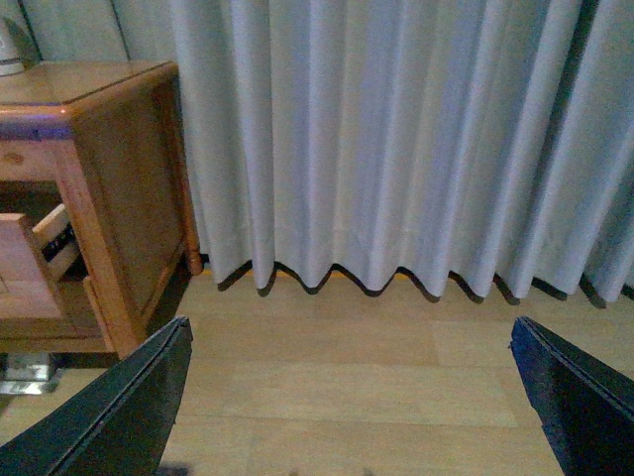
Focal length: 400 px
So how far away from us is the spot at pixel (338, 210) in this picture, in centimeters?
89.1 centimetres.
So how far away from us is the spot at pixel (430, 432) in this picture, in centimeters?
65.8 centimetres.
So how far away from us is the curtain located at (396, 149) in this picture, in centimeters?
75.2 centimetres.
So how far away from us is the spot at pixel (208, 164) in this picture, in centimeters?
78.2 centimetres.
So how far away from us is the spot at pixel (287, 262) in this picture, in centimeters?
97.3 centimetres.
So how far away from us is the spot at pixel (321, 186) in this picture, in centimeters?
80.8 centimetres.
